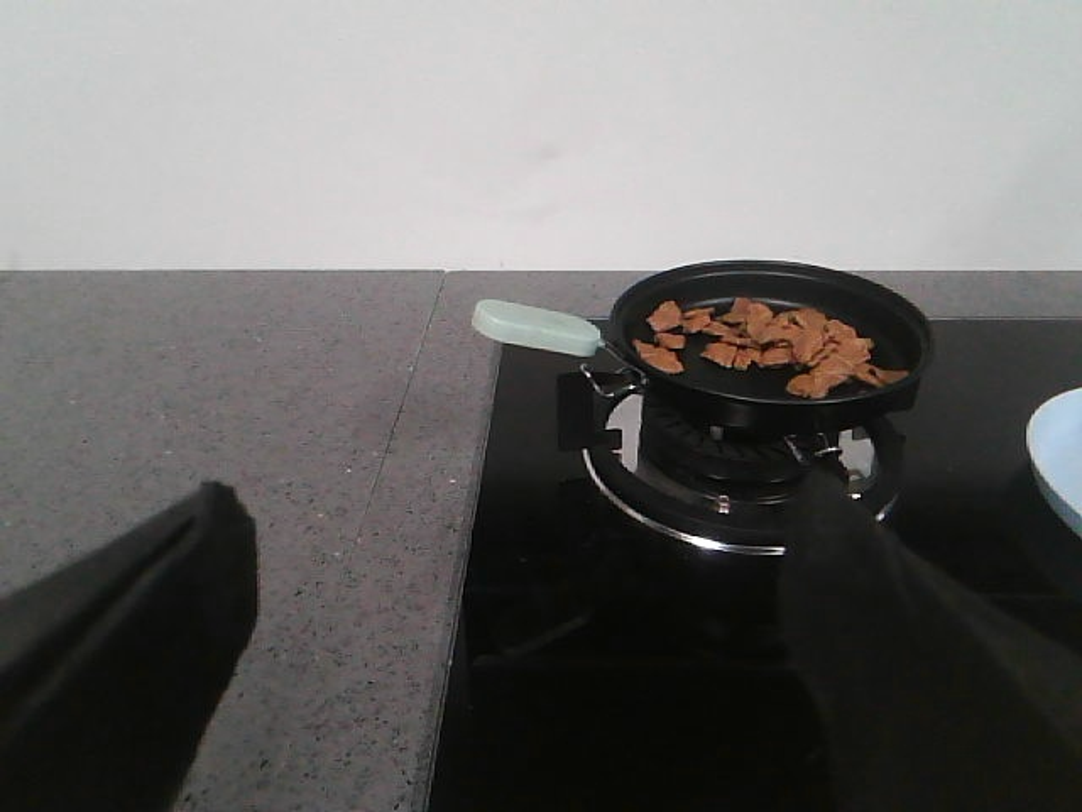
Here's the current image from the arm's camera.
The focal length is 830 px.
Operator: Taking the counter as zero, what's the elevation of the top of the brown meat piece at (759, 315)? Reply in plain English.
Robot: It reaches 0.074 meters.
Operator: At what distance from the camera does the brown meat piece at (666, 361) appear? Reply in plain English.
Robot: 0.450 meters, roughly.
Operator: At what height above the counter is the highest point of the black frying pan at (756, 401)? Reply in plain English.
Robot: Its top is 0.092 meters up.
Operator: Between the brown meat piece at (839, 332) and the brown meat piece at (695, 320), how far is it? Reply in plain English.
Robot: Roughly 0.080 meters.
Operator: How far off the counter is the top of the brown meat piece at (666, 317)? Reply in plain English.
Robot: It reaches 0.070 meters.
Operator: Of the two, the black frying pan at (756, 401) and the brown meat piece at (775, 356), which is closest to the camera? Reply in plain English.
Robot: The black frying pan is the nearer one.
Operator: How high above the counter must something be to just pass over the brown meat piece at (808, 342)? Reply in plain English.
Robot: Its top is 0.079 meters up.
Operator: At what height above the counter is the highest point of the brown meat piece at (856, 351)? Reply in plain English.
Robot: It reaches 0.076 meters.
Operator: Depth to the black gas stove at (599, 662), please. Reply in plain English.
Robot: The depth is 0.360 meters.
